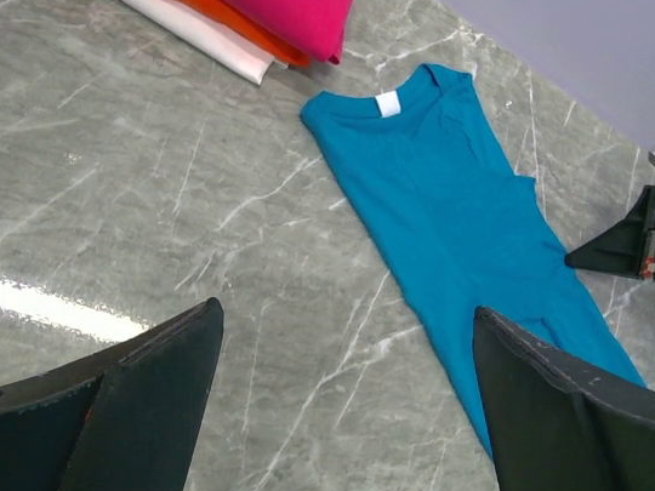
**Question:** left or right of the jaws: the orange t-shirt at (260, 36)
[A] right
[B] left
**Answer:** [B] left

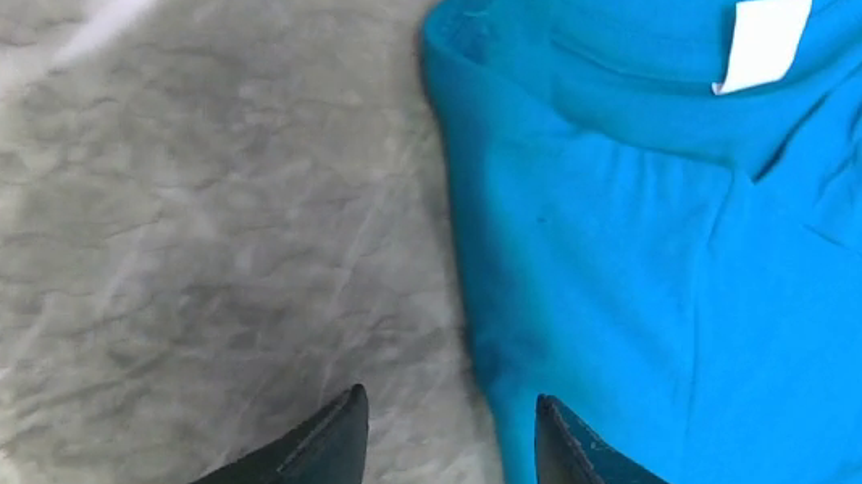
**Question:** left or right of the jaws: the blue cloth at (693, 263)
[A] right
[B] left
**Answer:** [A] right

